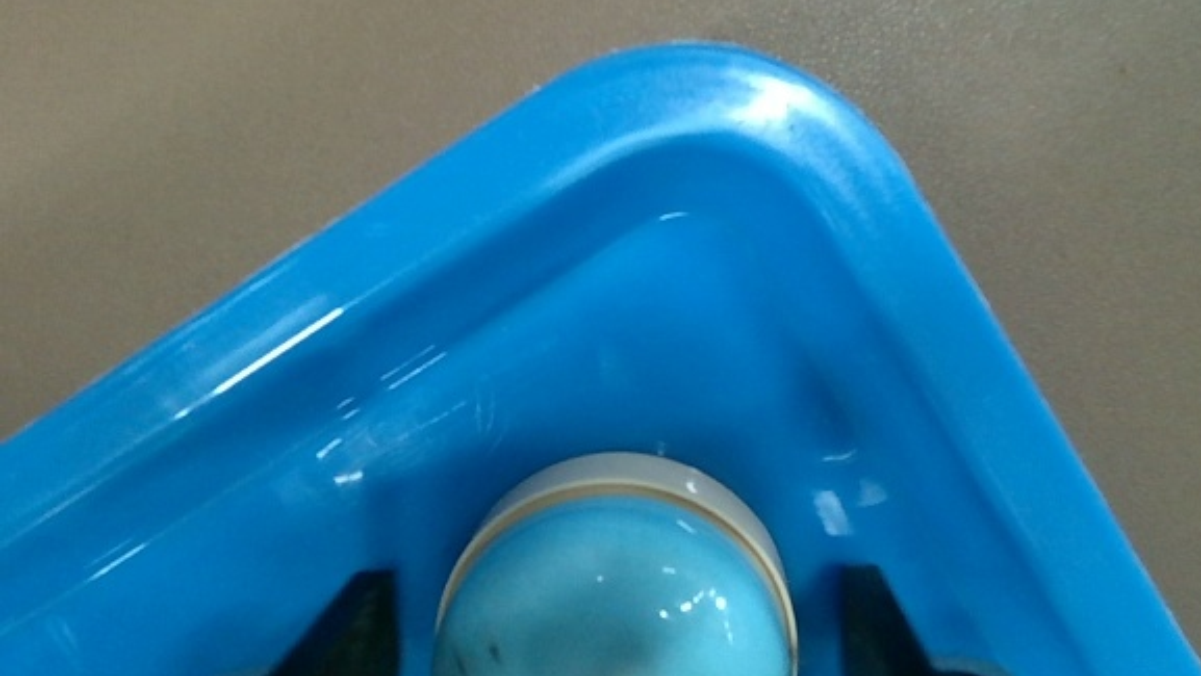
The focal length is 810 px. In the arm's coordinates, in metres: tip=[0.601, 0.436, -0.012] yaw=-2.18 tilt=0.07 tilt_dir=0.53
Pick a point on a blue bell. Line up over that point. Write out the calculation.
Blue bell: pixel (615, 627)
Going straight down, the gripper lands at: (617, 587)
Error right in the image ≈ 0.006 m
Error up in the image ≈ 0.015 m (measured in the arm's xy plane; from this camera angle, the point appears below the landing spot)
Image right, in the arm's axes = (cos(yaw), sin(yaw)) = (cos(-2.18), sin(-2.18)) = (-0.572, -0.820)
Image up, in the arm's axes = (-sin(yaw), cos(yaw)) = (0.820, -0.572)
Move = error right * image right + error up * image up = 0.006 * (-0.572, -0.820) + 0.015 * (0.820, -0.572) = (0.009, -0.013) m
Goal = tip + move = (0.601, 0.436) + (0.009, -0.013) = (0.610, 0.423) m
Length of the move = sqrt(0.009^2 + (-0.013)^2) = 0.016 m
Already lined up (within 0.02 m)? 0.016 < 0.02, so yes
